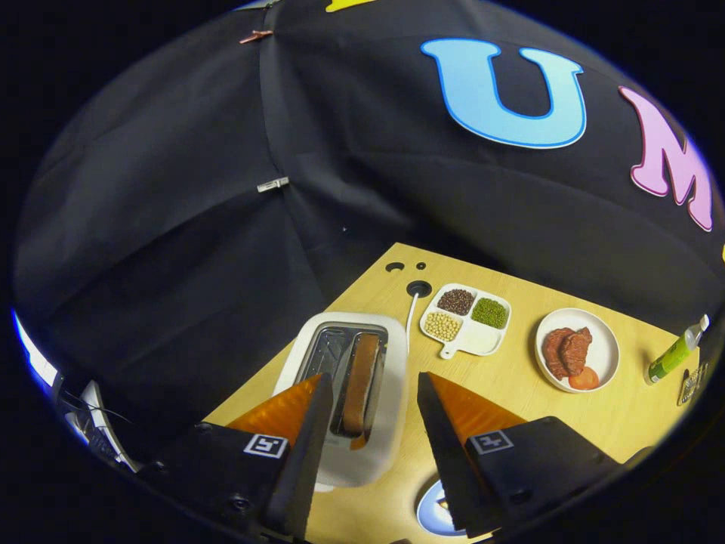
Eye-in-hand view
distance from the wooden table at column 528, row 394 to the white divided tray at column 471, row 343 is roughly 151 millimeters
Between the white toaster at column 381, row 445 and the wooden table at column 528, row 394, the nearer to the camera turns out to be the white toaster.
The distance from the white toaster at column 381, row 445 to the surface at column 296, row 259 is 773 millimeters.
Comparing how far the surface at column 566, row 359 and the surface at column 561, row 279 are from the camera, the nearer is the surface at column 566, row 359.
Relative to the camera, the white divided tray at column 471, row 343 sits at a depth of 388 millimeters.
